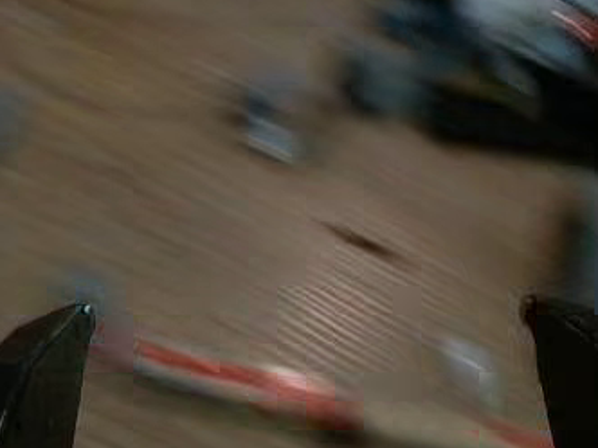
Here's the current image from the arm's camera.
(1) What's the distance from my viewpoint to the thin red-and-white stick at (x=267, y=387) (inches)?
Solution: I'd estimate 6.4 inches.
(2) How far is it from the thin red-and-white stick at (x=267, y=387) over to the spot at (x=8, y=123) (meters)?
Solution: roughly 0.107 meters
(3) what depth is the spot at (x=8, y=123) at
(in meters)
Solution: Its depth is about 0.201 meters.
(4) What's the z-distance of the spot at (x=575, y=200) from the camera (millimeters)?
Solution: Roughly 274 millimeters from the viewpoint.
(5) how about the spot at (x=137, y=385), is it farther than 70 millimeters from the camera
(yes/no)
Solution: yes
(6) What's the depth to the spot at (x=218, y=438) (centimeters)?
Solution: I'd say 14.8 centimeters.
